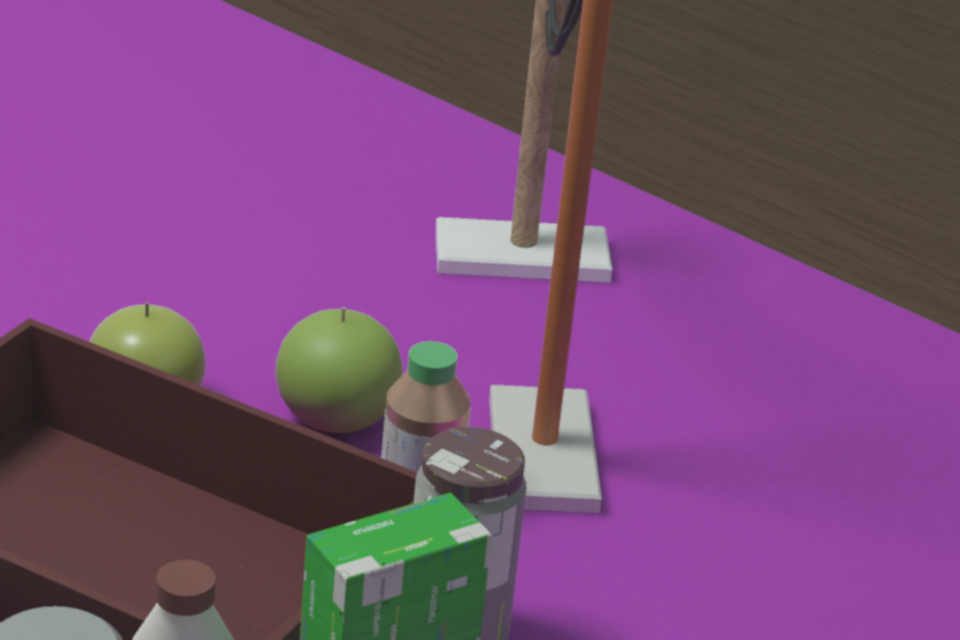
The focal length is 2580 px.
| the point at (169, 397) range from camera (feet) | 5.3 |
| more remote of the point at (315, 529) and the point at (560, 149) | point at (560, 149) |
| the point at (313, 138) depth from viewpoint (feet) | 6.8 |
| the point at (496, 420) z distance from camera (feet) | 5.6 |
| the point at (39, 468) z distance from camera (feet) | 5.4 |
